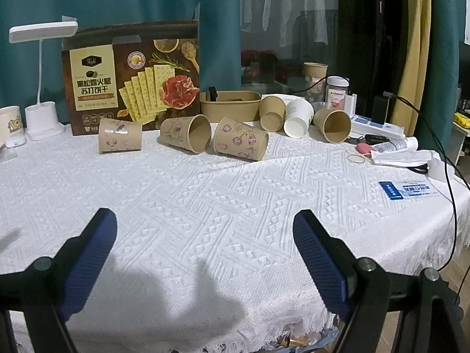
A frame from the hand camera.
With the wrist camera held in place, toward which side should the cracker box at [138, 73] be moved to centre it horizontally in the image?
Right.
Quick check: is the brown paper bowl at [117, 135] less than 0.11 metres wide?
Yes.
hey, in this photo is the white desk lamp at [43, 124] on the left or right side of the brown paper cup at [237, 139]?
Left.
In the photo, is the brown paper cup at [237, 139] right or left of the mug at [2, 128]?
Right.
